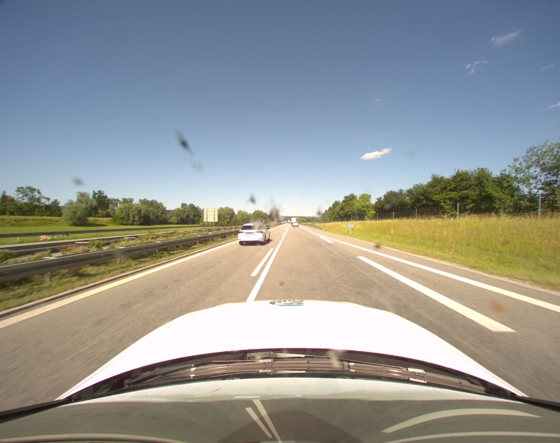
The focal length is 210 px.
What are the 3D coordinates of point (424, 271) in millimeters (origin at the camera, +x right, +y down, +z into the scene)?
(4115, 1485, 6117)

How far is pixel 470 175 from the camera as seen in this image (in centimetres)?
4052

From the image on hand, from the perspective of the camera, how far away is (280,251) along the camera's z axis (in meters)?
10.8

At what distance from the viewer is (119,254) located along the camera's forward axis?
6692 millimetres

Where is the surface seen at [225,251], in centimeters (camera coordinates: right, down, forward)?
(-310, 163, 1120)

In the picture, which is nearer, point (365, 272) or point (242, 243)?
point (365, 272)

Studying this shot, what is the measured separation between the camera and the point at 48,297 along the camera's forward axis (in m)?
4.27

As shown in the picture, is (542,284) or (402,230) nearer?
(542,284)

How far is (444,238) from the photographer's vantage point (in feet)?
43.7

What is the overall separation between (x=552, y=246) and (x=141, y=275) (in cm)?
1466

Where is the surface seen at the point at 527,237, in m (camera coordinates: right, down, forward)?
(10.97, 0.75, 9.43)

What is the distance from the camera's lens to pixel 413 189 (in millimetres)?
56343

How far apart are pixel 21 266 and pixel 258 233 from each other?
8.56 metres

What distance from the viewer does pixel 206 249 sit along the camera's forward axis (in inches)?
471

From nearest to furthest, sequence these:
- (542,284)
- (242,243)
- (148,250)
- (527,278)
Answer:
(542,284), (527,278), (148,250), (242,243)

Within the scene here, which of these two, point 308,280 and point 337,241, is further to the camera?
point 337,241

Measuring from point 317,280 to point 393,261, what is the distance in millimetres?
4014

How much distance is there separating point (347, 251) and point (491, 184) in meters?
43.1

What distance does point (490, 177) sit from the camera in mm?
38224

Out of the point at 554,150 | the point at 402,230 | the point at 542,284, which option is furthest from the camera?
the point at 554,150

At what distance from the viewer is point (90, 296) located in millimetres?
4476

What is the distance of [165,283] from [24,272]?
103 inches

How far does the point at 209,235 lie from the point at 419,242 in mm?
14498
